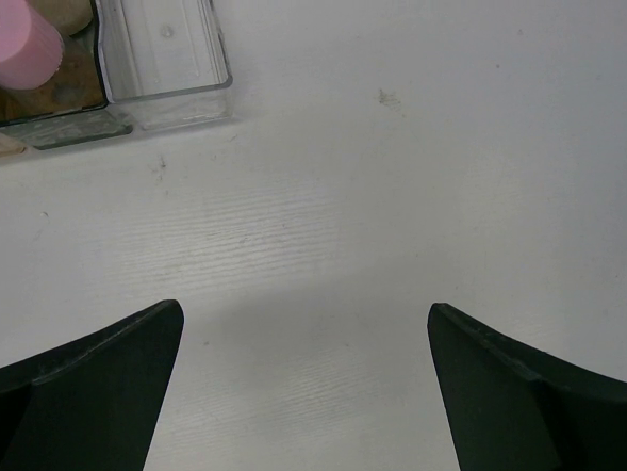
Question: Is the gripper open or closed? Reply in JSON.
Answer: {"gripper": "open"}

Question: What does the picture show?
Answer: A mostly bare, scuffed white surface seen between two dark gripper fingers, with clear containers and a pink rounded object in the top left corner.

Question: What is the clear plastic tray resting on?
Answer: The clear plastic tray is on the white surface.

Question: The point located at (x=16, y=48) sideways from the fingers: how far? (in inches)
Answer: For the fingers to line up with the point located at (x=16, y=48), the hand should shift 6.2in left.

